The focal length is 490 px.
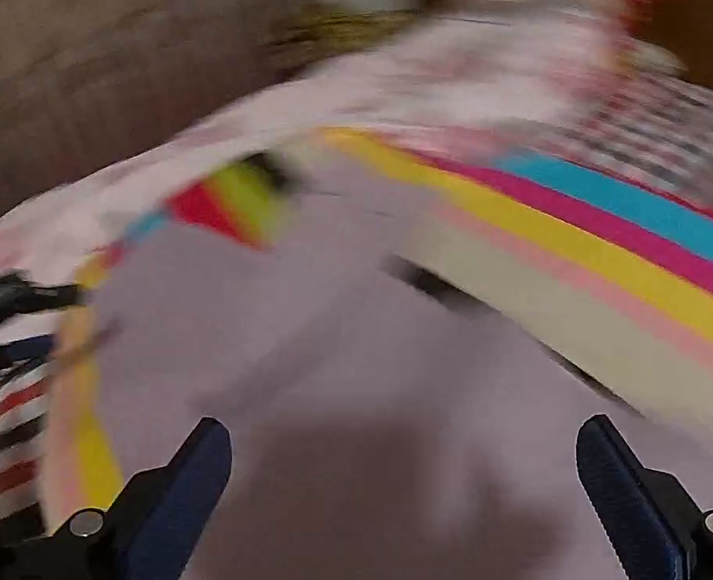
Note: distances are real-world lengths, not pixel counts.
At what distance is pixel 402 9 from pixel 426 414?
217.4cm

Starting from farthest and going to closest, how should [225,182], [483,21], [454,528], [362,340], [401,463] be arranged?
[483,21], [225,182], [362,340], [401,463], [454,528]

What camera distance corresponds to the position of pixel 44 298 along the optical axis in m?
0.301

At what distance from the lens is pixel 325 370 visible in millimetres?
308

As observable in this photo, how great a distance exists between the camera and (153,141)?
190.4 cm

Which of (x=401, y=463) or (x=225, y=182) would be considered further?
(x=225, y=182)

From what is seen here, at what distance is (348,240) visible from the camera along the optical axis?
16.74 inches

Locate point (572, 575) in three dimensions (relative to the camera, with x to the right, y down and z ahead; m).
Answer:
(0.093, 0.127, 0.172)

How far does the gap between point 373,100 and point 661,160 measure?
30.39 inches

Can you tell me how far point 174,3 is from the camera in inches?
66.34

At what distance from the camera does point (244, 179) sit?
22.18 inches

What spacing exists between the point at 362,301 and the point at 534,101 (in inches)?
31.03

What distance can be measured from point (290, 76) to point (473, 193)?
1.981m

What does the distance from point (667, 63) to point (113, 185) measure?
4.844 feet

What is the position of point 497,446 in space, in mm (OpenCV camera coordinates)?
(73, 82, 235)

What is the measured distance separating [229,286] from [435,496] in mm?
257

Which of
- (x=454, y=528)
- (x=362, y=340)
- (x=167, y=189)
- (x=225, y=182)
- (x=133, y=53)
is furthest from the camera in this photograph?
(x=133, y=53)

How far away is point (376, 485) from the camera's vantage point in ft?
0.775

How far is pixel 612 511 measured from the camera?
8.0cm

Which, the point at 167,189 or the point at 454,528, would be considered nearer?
the point at 454,528

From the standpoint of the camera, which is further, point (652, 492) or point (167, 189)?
point (167, 189)

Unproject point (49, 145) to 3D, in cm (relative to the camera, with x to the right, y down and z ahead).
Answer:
(-125.6, -58.0, 161.4)

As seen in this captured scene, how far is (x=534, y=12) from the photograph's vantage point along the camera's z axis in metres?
1.048
